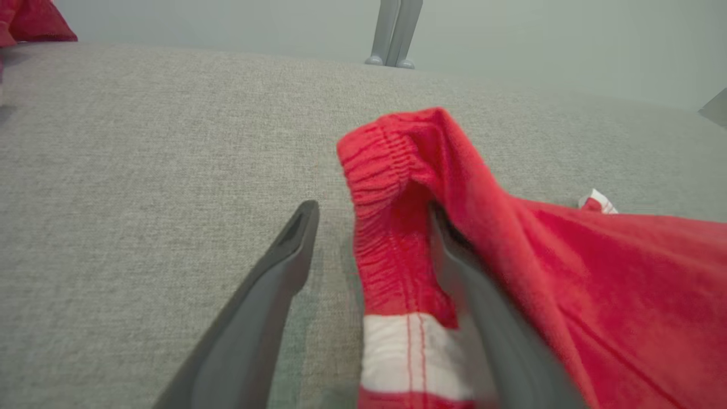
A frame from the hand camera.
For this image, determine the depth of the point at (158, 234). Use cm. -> I'd say 12.3 centimetres.
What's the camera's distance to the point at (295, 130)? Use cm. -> Roughly 18.2 centimetres.
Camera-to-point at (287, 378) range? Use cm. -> Approximately 10.0 centimetres.
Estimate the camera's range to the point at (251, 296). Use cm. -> Depth: 6.7 centimetres.
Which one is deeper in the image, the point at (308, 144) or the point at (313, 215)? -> The point at (308, 144) is the farther one.
